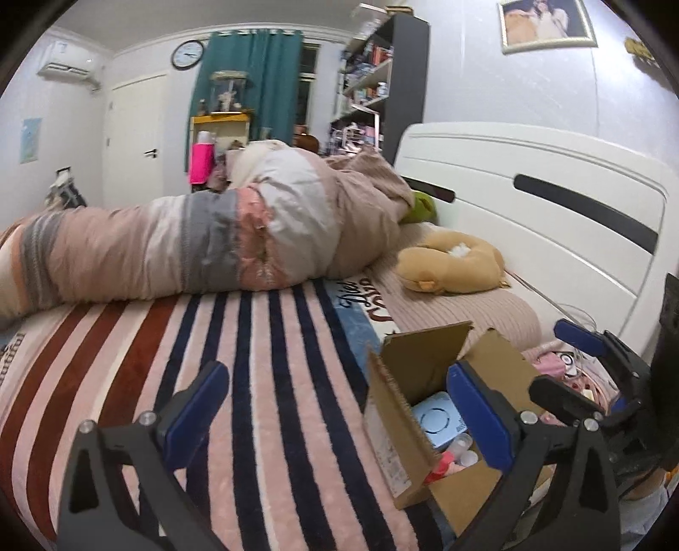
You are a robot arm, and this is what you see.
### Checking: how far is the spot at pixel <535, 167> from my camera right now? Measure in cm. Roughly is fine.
~58 cm

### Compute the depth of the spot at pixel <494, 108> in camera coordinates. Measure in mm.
~794 mm

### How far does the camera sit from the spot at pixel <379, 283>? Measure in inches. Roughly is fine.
~29 in

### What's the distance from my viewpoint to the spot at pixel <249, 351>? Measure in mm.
~473 mm

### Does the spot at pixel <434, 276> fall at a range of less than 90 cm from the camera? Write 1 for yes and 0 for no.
1

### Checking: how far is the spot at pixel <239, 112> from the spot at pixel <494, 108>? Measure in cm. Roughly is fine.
~234 cm

